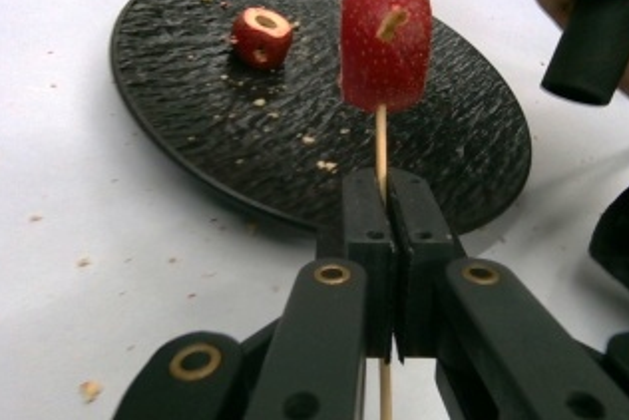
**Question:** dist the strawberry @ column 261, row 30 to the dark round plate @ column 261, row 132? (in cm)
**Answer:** Roughly 5 centimetres in a straight line.

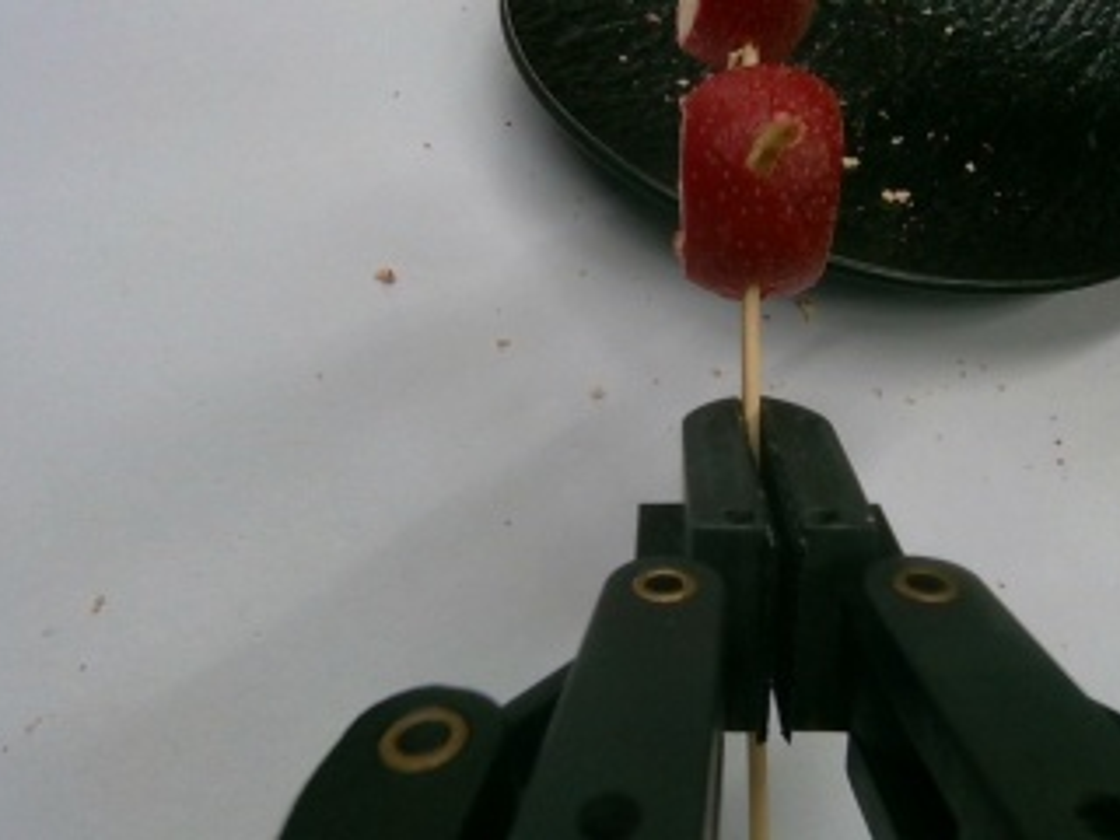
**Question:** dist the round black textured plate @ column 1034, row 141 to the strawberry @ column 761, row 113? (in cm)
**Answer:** Roughly 17 centimetres in a straight line.

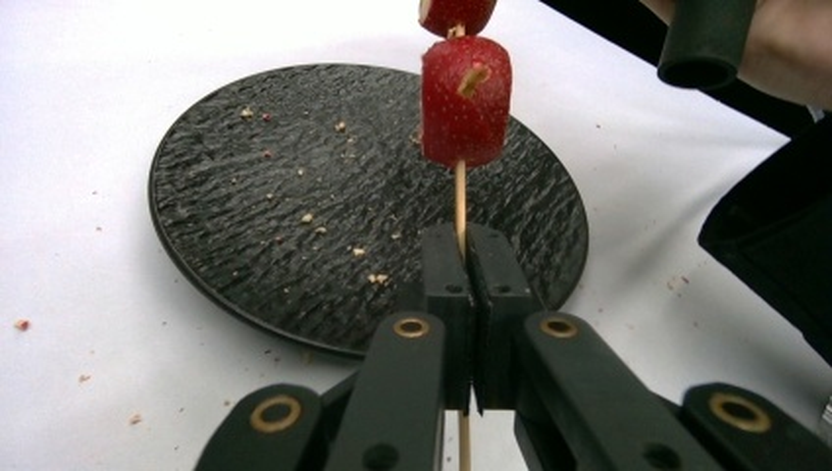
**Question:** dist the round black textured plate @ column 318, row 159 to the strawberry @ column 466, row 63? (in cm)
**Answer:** Roughly 15 centimetres in a straight line.

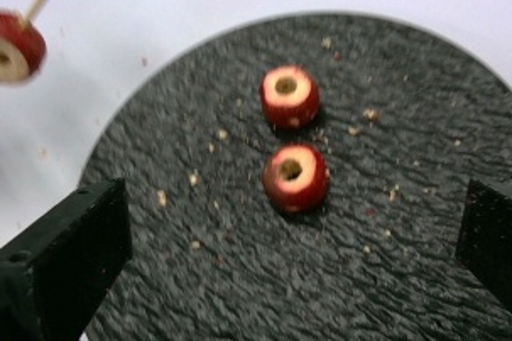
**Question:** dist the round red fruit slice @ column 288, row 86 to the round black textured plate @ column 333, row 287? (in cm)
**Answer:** Roughly 10 centimetres in a straight line.

